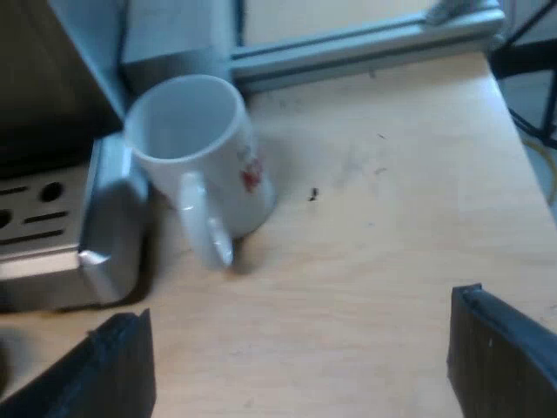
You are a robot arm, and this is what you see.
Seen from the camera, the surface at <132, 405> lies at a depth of 10 cm.
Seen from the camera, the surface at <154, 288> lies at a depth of 39 cm.
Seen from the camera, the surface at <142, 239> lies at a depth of 42 cm.
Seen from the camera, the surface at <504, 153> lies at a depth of 40 cm.
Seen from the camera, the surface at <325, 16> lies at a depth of 55 cm.
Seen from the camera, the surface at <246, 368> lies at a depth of 34 cm.
